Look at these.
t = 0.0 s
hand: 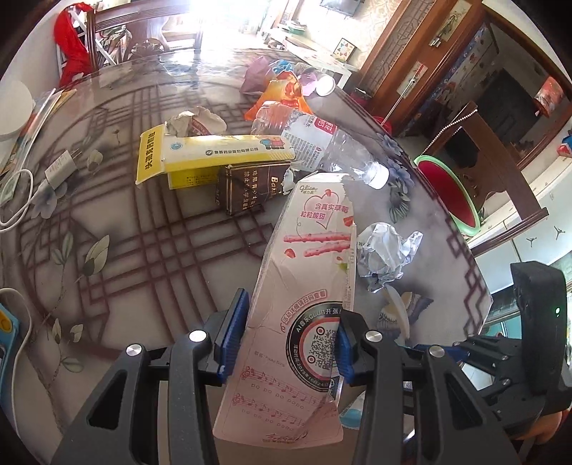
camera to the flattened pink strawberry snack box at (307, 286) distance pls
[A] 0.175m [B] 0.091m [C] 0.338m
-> B
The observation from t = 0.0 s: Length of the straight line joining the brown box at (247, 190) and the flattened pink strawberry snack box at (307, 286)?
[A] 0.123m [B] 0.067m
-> A
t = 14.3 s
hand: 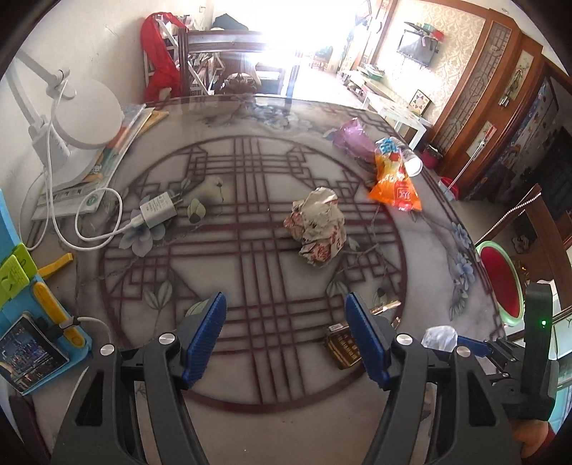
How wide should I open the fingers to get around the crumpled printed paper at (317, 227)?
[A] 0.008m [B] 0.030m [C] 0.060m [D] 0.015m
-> C
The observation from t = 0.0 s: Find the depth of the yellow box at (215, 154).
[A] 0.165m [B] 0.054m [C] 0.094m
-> A
